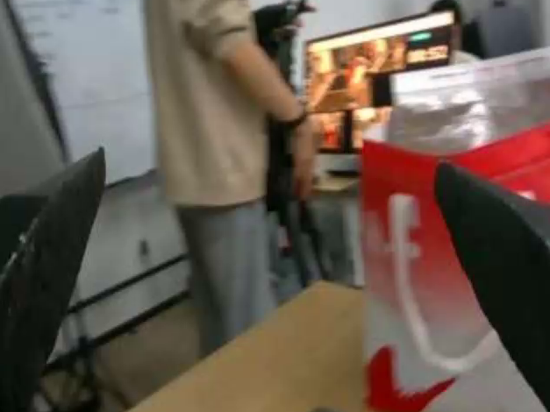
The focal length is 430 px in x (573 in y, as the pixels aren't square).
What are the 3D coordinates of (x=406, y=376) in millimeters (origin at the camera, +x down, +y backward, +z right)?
(154, -540, 158)

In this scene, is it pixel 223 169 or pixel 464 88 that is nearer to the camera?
pixel 464 88

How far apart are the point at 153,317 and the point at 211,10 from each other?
7.780 ft

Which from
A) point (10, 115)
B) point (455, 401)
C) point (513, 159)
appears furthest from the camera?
point (10, 115)

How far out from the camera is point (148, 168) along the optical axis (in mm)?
2788

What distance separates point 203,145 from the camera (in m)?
1.09

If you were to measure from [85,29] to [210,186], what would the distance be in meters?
1.84

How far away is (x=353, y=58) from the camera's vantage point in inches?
66.54

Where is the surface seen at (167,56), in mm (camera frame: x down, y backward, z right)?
(-300, -1098, -288)

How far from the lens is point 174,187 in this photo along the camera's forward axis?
3.789 feet

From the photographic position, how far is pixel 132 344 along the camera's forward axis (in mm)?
2743

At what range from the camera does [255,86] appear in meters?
1.06

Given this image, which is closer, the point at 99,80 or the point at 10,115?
the point at 10,115

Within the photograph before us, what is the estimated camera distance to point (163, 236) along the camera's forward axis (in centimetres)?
304.5

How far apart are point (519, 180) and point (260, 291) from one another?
88.6cm

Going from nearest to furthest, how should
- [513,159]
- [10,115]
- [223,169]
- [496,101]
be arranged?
1. [513,159]
2. [496,101]
3. [223,169]
4. [10,115]

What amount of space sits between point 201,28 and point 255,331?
55.6cm

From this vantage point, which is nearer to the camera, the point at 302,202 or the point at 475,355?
the point at 475,355

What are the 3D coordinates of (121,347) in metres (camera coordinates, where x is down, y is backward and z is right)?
(0.696, -2.743, -1.010)

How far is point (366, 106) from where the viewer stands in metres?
1.66

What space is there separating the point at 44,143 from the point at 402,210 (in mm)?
1346

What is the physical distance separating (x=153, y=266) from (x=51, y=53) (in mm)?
1275

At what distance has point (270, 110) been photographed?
111.3 centimetres
